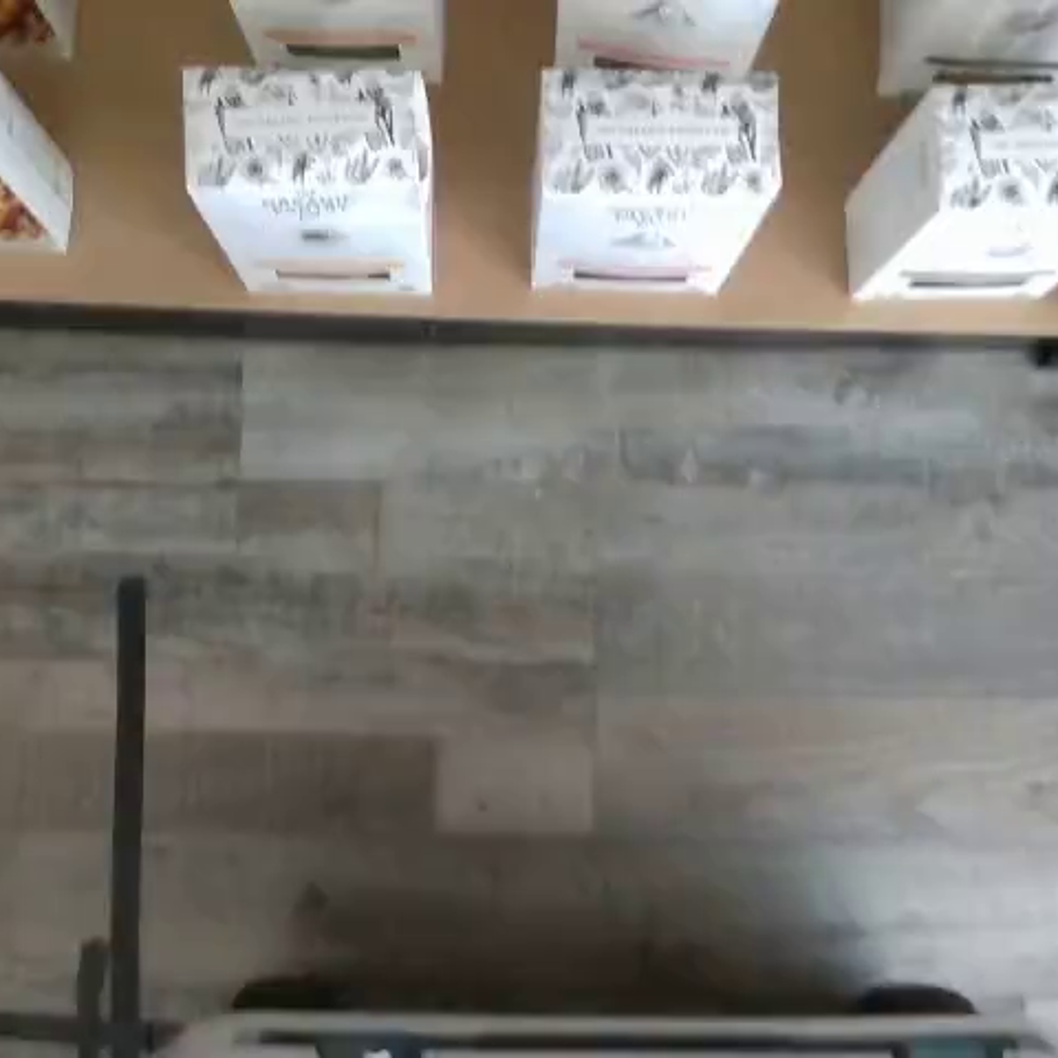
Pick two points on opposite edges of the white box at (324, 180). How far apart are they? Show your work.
Real span: about 12.3 cm
Endpoints: (188, 180), (430, 180)
Span in pixels = 430 - 188 = 242 px
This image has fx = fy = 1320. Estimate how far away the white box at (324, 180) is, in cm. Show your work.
Distance = focal length * real span / span in pixels = 1320 * 12.3 / 242 = 67.1 cm
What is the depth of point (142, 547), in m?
0.915
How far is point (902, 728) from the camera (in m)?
0.895
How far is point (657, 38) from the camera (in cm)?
78.3
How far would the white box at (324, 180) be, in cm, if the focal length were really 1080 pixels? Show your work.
Distance = focal length * real span / span in pixels = 1080 * 12.3 / 242 = 54.9 cm
